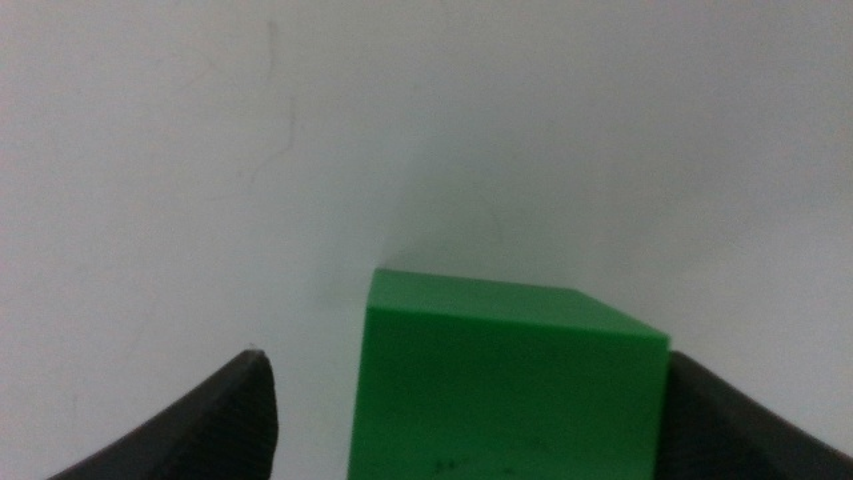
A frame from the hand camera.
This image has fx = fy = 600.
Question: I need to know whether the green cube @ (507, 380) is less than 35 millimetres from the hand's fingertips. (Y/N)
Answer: Y.

